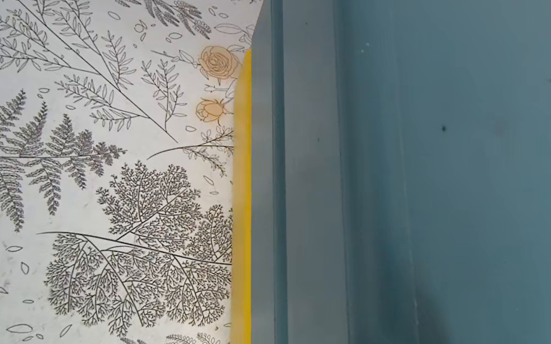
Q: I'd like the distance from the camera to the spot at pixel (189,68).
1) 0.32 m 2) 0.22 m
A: 1
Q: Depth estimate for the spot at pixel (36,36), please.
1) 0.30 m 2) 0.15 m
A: 1
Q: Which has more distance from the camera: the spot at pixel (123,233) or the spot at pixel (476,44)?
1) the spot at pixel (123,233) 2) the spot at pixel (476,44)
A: 1
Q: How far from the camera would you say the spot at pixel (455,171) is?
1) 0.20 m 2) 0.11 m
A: 2
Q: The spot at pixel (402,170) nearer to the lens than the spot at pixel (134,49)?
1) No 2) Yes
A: 2
